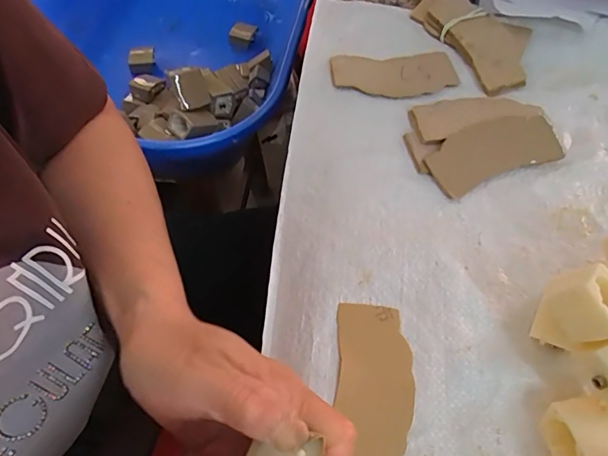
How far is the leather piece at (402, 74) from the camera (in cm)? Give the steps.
Opposite edges: (331, 77), (456, 73)
True span ≈ 11.0 cm
Span in pixels = √((456 - 331)² + (77 - 73)²) = 125 px
Focal length ≈ 450 px
Distance from the camera = focal length · true span / span in pixels = 450 · 11.0 / 125 = 39.6 cm
